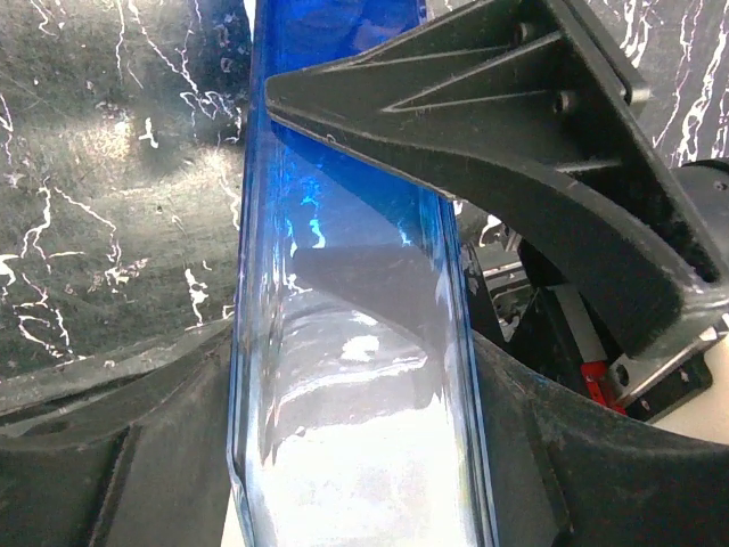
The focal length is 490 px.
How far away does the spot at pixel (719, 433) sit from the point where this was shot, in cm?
Estimated at 12.2 cm.

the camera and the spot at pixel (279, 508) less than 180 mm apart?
Yes

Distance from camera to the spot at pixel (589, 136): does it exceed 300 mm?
No

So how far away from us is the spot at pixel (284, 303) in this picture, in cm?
Somewhere near 12.0 cm.

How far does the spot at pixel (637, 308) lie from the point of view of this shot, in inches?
It's about 3.6 in away.

